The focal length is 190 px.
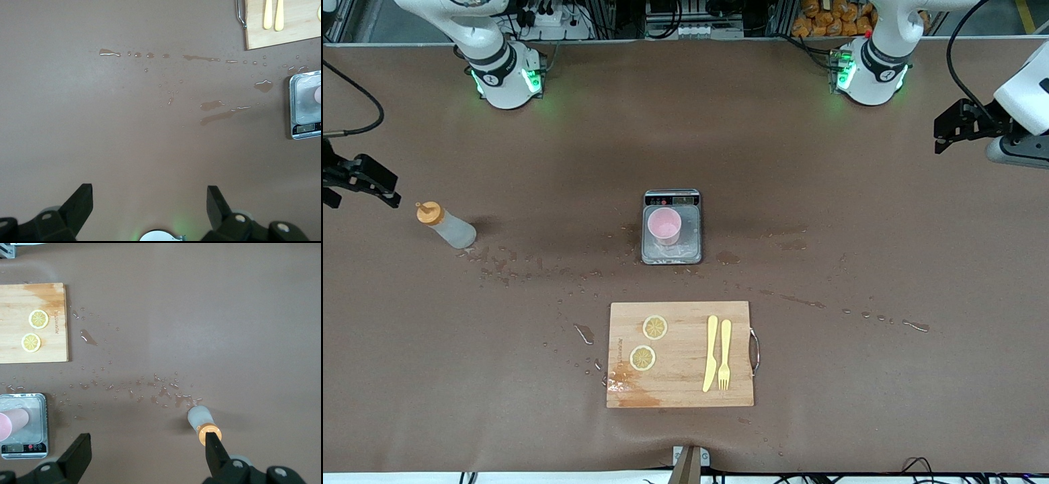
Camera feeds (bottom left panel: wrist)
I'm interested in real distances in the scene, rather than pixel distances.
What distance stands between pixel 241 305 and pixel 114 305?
39.0 cm

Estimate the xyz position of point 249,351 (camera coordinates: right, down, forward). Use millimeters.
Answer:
(271, -39, 596)

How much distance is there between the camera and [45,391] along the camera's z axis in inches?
24.16

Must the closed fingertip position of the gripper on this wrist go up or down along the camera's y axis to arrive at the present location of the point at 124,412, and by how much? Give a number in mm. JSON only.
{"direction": "down", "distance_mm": 94}

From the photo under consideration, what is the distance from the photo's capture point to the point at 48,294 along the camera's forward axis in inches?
22.97

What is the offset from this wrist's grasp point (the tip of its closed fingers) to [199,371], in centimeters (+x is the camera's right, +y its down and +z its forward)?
(12.6, -3.6, 43.9)

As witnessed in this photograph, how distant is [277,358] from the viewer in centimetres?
59.6

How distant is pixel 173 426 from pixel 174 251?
0.541m

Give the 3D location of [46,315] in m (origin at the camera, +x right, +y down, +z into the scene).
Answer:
(-0.351, -0.150, 0.585)

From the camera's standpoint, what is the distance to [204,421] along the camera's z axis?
47.2 centimetres

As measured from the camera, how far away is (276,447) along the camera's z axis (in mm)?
607

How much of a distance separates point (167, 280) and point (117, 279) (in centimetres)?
15.4

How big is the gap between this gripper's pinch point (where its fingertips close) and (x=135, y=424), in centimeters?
47.4

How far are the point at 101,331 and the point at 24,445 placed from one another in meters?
0.424

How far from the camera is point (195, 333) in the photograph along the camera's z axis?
1.960 ft

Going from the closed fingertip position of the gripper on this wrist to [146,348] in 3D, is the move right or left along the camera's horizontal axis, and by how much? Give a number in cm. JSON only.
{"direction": "left", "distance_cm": 3.6}

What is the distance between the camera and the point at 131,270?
59.3cm

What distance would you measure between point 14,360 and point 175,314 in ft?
1.694

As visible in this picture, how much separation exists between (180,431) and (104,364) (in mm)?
317

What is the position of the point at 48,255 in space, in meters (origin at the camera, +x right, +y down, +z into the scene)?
(-0.350, -0.337, 0.594)

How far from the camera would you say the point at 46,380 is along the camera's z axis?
61.2 cm

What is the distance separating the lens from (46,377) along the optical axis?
2.008 feet
